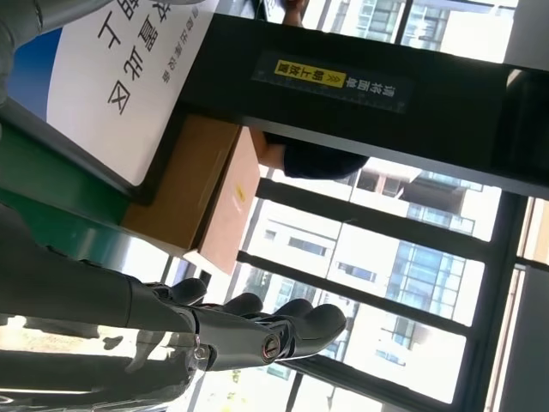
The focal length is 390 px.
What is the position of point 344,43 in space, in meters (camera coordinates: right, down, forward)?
(0.090, -0.213, 0.507)

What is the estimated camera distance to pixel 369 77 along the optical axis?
19.33 inches

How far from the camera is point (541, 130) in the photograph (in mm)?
454

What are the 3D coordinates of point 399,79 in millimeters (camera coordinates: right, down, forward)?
(153, -157, 485)

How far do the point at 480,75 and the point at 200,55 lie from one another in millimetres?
359

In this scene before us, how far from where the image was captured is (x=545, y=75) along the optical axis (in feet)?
1.515

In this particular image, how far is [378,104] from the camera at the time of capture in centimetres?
48.1

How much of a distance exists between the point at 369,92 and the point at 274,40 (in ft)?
0.484

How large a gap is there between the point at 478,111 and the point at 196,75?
1.177 feet

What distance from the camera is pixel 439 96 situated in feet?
1.556

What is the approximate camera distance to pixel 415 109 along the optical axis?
0.475m

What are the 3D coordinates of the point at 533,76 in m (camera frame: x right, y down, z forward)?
(0.300, -0.150, 0.464)

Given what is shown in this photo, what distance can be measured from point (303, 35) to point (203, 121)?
17.9 centimetres

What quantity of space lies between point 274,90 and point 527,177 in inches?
12.34

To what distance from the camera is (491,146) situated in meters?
0.457

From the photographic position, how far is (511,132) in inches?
17.98

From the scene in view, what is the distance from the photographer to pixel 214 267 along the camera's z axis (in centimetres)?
60.9

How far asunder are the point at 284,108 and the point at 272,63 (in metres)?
0.069
